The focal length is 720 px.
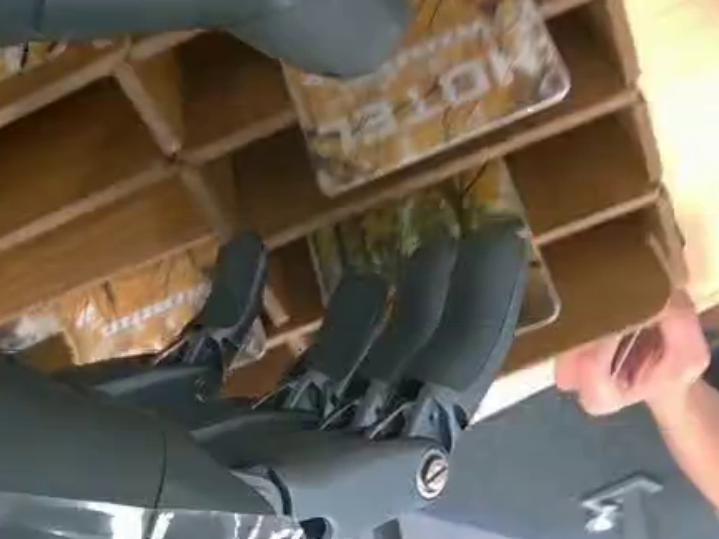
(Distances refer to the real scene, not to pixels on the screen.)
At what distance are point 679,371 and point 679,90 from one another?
16.4cm

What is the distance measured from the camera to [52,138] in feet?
0.618

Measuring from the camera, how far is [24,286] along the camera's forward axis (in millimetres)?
188

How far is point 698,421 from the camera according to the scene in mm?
498

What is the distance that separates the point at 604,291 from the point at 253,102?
104mm

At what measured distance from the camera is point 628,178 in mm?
170

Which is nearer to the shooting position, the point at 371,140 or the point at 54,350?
the point at 371,140

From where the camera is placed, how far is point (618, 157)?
17.4 centimetres

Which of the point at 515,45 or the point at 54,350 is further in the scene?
the point at 54,350

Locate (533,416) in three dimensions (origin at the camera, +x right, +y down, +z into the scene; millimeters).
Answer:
(592, 500, 2411)

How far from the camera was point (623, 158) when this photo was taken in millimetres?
173

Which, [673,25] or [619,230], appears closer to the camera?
[619,230]

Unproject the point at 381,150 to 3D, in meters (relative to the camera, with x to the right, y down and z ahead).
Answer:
(0.005, -0.024, 0.147)

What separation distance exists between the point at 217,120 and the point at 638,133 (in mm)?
98

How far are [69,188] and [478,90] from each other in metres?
0.101

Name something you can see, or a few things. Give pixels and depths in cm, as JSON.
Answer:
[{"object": "card", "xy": [438, 47], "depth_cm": 14.9}]

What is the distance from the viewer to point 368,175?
148mm

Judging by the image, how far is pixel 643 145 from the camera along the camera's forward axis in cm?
16.5
